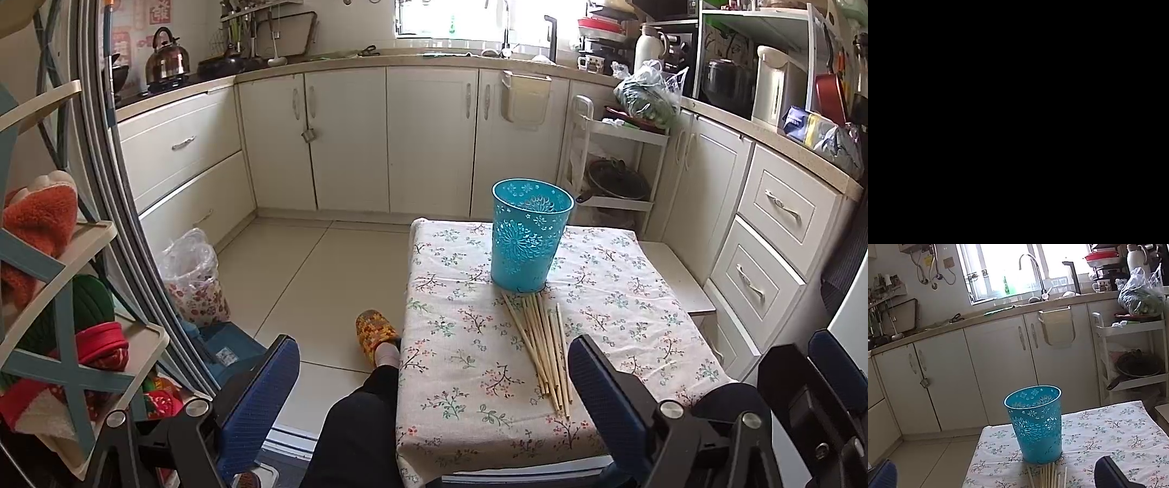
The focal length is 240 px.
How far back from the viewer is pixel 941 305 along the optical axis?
1.931m

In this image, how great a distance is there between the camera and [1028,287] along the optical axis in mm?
1882

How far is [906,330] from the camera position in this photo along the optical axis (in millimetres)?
1860

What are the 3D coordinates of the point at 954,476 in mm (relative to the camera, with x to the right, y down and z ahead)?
(-347, 600, 1201)

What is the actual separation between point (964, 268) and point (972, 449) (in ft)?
4.588

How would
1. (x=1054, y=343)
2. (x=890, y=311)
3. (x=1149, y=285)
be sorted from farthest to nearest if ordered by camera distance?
(x=890, y=311) > (x=1054, y=343) > (x=1149, y=285)

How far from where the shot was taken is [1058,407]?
0.531m

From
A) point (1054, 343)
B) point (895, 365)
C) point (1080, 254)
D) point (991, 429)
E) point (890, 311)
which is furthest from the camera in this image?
point (890, 311)

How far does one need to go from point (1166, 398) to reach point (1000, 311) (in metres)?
1.047

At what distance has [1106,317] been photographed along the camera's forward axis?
1.294 m

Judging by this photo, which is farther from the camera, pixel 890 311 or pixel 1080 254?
pixel 890 311

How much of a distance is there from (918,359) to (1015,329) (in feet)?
2.168

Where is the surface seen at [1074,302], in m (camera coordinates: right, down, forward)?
(0.313, -0.361, 1.310)

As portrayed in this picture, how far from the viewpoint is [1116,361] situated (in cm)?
127.5

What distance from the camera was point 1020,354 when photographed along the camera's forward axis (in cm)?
142.4

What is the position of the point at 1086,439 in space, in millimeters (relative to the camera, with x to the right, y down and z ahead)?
(180, 190, 599)

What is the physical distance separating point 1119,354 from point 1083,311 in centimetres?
30.9

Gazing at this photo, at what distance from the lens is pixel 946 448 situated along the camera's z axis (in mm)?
1510

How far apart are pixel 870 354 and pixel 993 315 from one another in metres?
0.935

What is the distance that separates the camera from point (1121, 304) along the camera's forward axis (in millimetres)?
1138

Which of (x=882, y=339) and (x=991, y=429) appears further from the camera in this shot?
(x=882, y=339)

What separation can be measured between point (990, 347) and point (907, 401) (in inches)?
28.97

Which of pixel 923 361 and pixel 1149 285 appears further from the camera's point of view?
pixel 923 361
